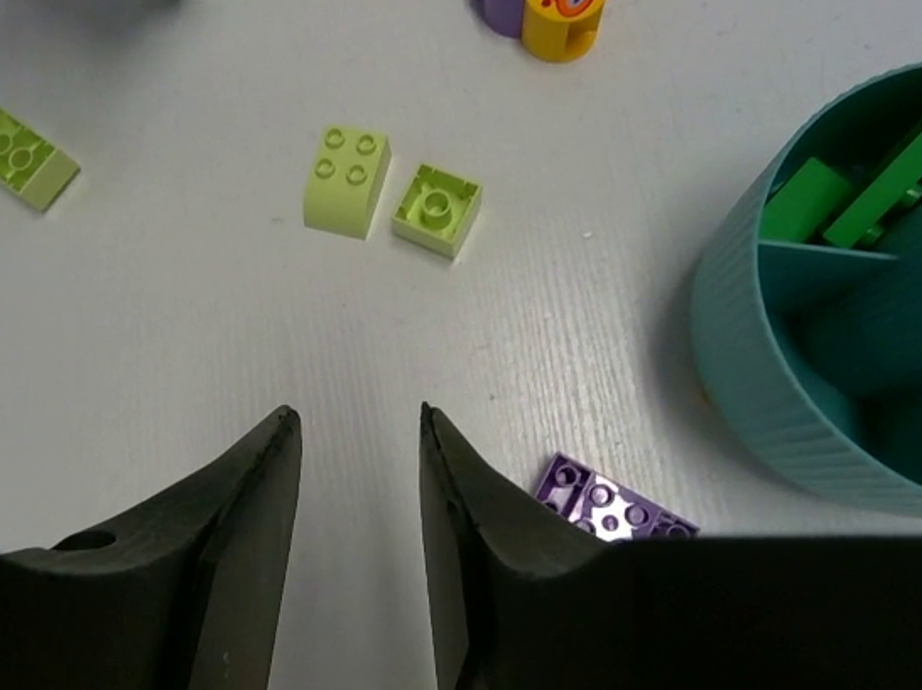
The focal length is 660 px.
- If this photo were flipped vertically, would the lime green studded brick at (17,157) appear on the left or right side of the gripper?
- Left.
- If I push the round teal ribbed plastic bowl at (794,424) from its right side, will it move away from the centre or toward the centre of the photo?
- Toward the centre.
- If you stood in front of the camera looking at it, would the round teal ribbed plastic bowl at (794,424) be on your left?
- Yes.
